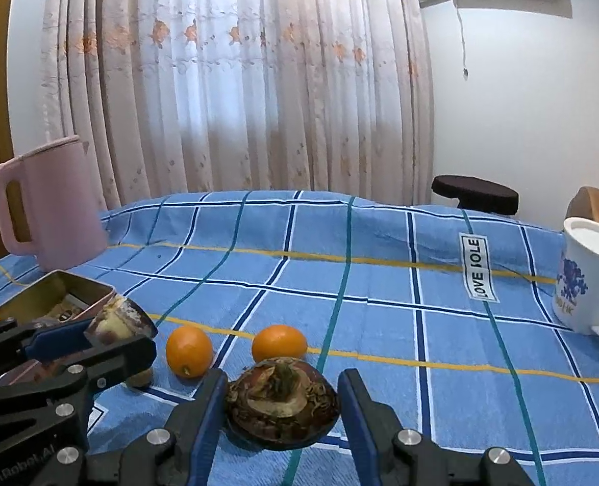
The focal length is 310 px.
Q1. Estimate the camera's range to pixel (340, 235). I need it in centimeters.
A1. 38.3 cm

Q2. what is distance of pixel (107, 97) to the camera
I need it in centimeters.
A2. 87.6 cm

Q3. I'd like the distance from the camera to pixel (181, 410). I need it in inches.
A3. 3.2 in

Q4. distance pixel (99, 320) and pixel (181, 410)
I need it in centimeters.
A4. 8.2 cm

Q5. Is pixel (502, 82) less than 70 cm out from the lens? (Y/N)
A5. N

